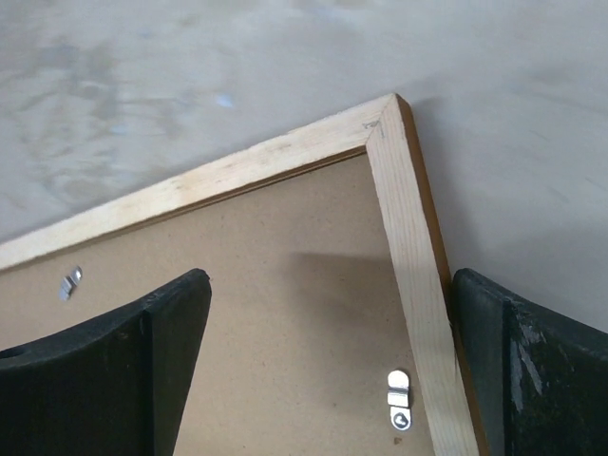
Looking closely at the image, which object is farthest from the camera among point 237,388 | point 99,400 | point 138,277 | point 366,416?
point 138,277

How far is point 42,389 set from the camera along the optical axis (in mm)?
67

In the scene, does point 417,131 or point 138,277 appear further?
point 138,277

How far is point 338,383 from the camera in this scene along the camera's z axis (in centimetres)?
17.4

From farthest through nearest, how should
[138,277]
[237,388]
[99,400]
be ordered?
1. [138,277]
2. [237,388]
3. [99,400]

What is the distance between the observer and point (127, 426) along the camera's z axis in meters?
0.093

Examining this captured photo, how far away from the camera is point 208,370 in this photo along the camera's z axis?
0.681 feet

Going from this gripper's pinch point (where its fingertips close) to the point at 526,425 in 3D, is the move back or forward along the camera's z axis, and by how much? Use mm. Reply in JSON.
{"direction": "back", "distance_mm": 60}

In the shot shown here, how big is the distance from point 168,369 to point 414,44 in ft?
0.469

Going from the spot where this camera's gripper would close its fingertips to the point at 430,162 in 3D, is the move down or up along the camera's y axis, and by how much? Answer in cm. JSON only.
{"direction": "up", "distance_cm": 4.3}

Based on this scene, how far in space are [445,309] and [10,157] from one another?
30.5 centimetres

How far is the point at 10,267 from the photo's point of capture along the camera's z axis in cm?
28.1

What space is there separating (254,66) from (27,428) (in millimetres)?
170

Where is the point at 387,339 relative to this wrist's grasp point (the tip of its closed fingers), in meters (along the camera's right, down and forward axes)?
(0.024, 0.027, 0.013)

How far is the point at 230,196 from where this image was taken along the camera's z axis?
7.48 inches

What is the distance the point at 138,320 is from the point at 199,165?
126mm

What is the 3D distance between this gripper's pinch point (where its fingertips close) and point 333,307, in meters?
0.030

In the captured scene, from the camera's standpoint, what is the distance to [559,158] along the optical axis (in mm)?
134

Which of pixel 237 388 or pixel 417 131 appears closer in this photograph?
pixel 417 131

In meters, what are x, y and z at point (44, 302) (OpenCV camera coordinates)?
(-0.164, 0.047, 0.271)

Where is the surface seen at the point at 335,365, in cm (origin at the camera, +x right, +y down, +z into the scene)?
(1.4, 5.8, 17.4)

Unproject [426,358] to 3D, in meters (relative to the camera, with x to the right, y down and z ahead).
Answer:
(0.044, 0.047, 0.145)

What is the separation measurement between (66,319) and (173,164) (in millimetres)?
124

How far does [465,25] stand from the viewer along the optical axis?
14.9 centimetres

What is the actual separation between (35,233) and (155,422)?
0.202 metres

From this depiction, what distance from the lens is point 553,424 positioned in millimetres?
78

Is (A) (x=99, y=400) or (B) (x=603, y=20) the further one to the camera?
(B) (x=603, y=20)
